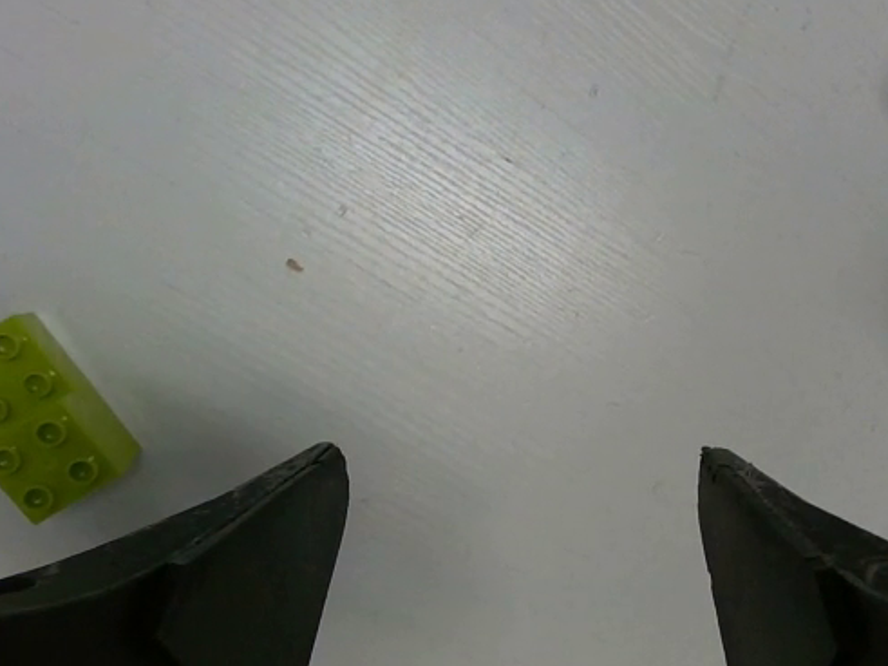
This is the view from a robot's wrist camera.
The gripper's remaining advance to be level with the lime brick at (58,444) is 4.8 centimeters.
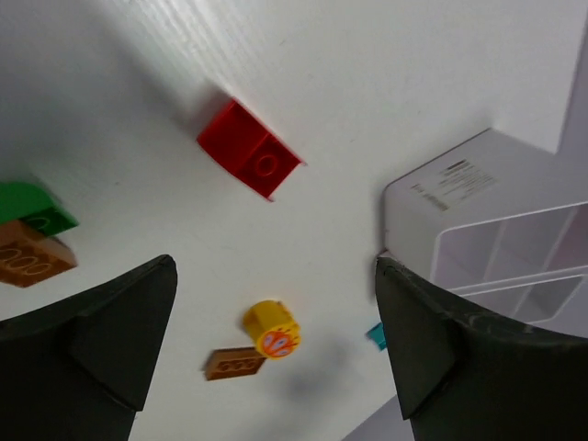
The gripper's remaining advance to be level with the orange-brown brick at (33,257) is 2.2 centimeters.
